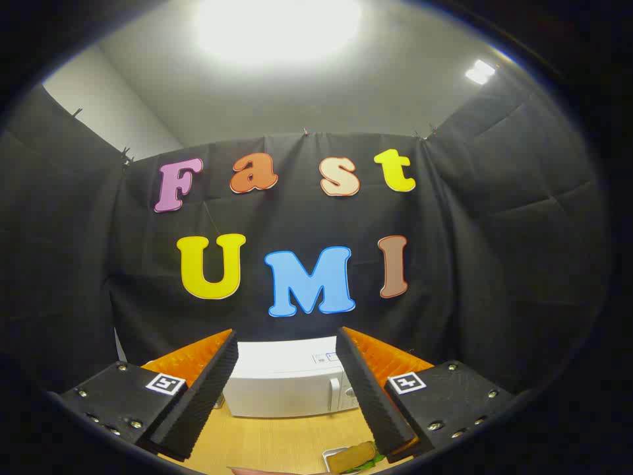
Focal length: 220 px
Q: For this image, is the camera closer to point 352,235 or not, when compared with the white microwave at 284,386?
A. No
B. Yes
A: A
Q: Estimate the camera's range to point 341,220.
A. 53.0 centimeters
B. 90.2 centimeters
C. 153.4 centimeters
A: B
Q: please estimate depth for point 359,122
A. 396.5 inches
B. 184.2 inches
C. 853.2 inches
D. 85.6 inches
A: D
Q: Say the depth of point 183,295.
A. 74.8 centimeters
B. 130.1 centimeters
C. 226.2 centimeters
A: A
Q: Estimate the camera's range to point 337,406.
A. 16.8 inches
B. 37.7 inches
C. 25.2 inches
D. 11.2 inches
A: A
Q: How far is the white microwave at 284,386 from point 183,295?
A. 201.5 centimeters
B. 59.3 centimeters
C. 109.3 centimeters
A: B
